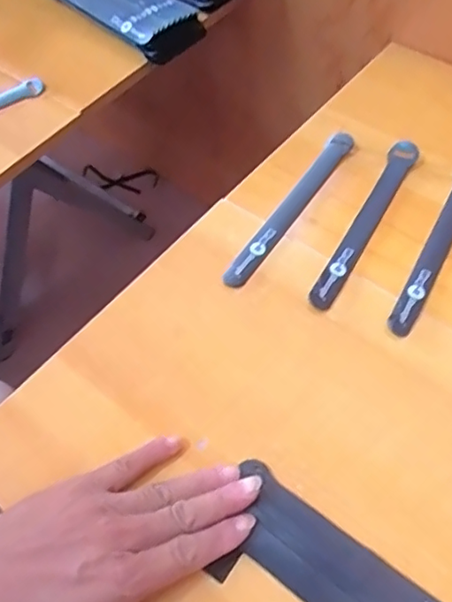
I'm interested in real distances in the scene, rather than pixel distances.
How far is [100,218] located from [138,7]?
58.8 centimetres

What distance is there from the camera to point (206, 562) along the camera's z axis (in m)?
0.346

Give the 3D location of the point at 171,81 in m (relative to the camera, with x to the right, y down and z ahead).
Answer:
(-0.109, -0.436, 1.138)

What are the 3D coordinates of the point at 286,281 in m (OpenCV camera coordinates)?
(0.049, -0.016, 0.468)

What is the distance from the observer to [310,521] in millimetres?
374

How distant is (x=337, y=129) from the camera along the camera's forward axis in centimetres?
55.4

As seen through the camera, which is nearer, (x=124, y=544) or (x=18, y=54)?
(x=124, y=544)

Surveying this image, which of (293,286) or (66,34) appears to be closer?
(293,286)

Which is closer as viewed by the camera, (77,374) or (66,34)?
(77,374)

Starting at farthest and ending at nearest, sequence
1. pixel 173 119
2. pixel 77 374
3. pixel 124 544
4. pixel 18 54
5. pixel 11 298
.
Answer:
1. pixel 173 119
2. pixel 11 298
3. pixel 18 54
4. pixel 77 374
5. pixel 124 544

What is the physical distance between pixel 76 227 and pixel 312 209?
782mm

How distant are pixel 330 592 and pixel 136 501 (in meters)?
0.128

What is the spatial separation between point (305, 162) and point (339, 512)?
31.2 cm

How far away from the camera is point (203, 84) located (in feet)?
3.782

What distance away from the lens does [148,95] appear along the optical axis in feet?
3.682

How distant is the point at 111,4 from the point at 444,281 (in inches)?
19.54

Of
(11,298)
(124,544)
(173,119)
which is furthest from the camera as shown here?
(173,119)

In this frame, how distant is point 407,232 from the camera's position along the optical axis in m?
0.494

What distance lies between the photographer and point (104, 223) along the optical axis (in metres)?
1.207

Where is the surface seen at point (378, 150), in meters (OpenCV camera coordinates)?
(0.144, -0.142, 0.541)

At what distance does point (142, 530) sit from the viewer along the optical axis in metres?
0.348

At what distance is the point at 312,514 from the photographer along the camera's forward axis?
1.234 ft

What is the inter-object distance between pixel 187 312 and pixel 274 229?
11.0 centimetres
